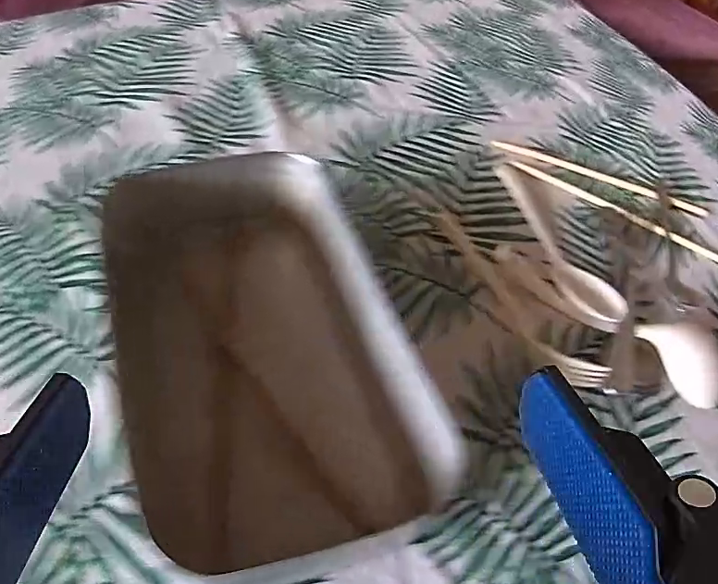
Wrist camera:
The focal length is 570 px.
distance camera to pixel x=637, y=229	0.386 metres
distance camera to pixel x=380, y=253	0.341 metres
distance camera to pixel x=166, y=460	0.242 metres
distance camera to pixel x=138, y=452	0.242 metres
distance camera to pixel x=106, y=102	0.408 metres
